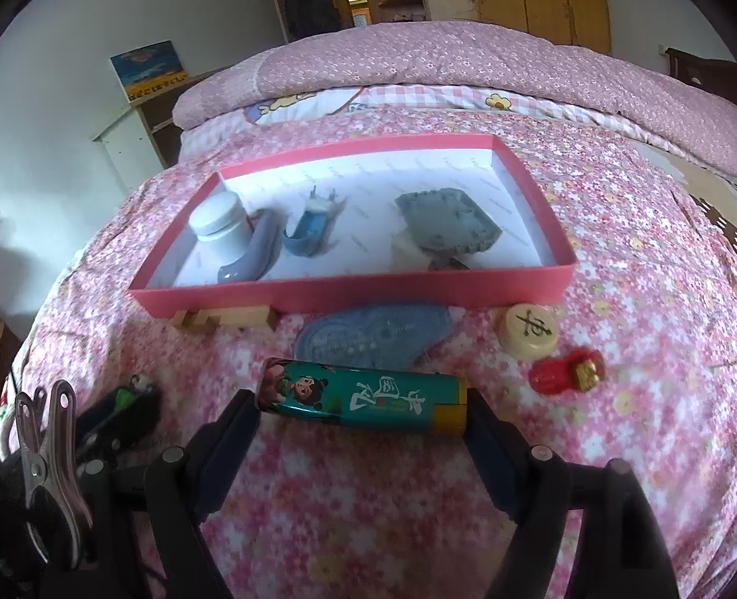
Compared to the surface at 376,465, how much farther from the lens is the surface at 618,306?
3.0 cm.

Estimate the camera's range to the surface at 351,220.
21.7 cm.

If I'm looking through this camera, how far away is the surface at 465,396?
9.6 cm.

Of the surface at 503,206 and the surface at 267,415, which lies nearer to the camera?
The surface at 267,415.

